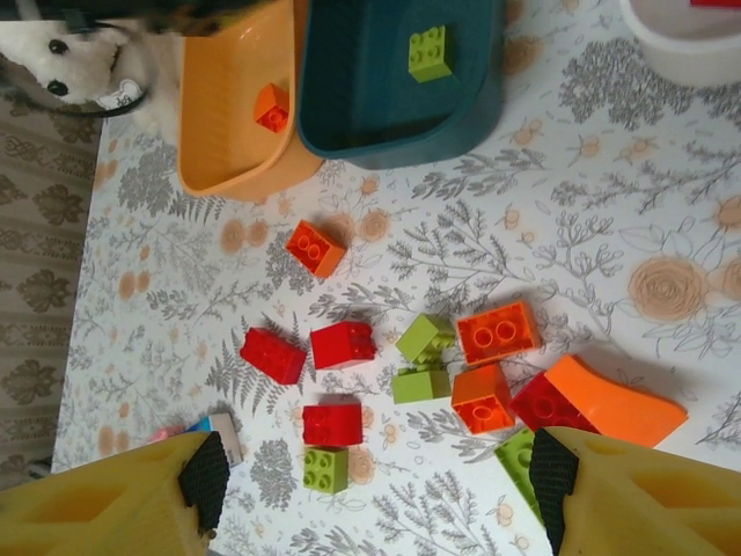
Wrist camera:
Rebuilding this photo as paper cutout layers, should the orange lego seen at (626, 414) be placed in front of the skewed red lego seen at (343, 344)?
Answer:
yes
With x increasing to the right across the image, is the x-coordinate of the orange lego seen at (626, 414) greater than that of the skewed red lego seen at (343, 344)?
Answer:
yes
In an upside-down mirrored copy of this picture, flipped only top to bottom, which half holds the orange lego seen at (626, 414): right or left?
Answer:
right
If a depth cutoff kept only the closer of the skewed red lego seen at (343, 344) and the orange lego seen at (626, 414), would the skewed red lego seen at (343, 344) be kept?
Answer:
no
